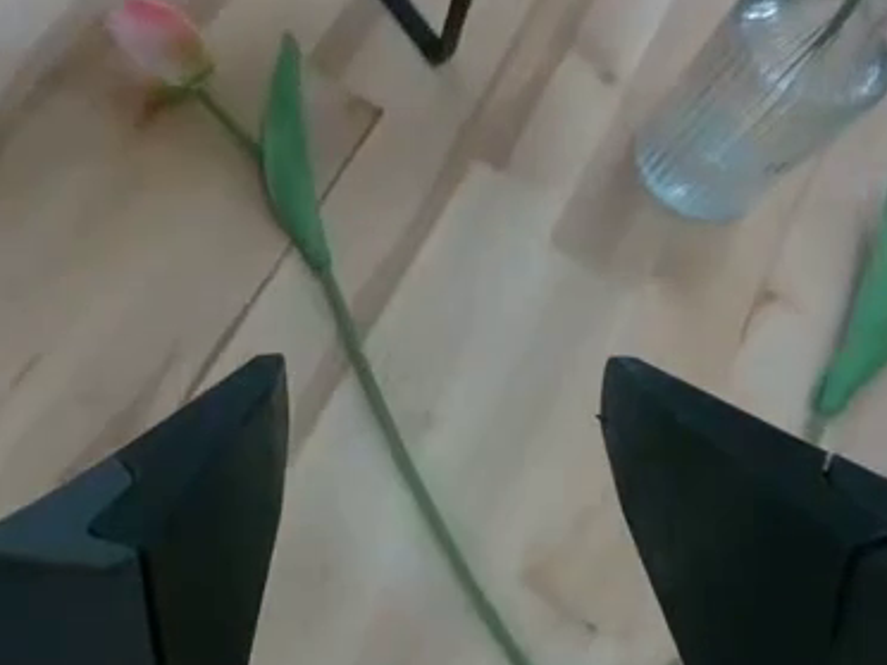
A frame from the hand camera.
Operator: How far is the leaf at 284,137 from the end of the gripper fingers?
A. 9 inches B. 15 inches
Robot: A
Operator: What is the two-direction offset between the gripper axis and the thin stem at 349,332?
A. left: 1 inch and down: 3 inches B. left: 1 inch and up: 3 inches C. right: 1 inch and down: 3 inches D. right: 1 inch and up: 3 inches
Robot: A
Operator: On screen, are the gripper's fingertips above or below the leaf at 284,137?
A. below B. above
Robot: A
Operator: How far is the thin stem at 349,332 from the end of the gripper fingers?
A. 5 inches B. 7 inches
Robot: B
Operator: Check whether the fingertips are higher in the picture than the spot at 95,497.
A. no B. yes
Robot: B
